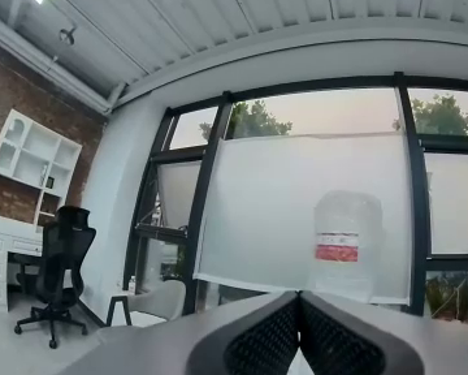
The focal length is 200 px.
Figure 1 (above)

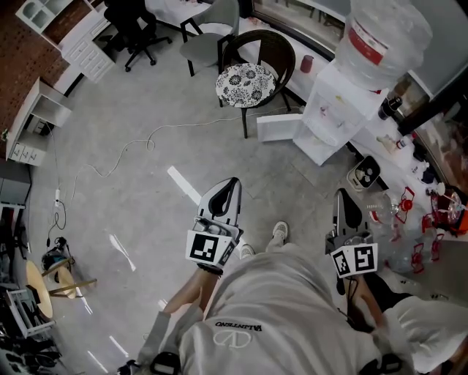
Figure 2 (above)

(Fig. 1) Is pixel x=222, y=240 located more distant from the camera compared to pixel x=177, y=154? No
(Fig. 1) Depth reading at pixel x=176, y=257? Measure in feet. 6.4 feet
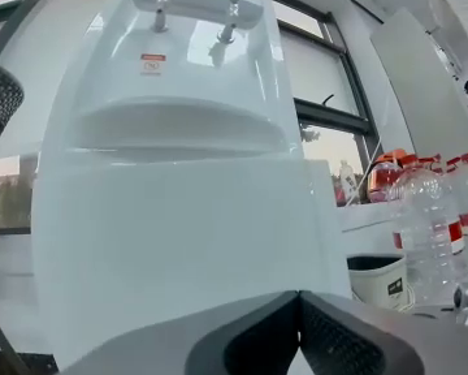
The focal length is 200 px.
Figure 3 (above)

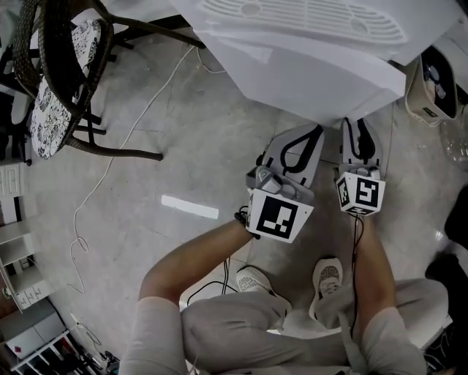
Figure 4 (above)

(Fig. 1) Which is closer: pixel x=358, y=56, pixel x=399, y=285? Pixel x=399, y=285
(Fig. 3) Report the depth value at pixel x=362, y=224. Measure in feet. 2.1 feet
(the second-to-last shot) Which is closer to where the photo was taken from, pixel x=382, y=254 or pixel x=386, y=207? Pixel x=382, y=254
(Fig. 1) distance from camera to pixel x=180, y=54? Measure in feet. 6.6 feet
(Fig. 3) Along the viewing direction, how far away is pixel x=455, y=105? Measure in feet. 2.1 feet
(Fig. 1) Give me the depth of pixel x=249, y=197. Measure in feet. 5.3 feet
